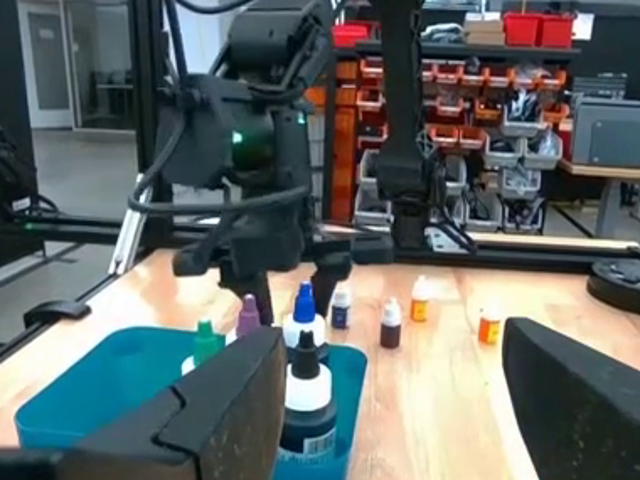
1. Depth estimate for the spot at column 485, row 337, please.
54.2 cm
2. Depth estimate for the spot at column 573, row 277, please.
72.7 cm
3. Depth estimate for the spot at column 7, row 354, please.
50.7 cm
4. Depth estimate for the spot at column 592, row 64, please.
356.0 cm
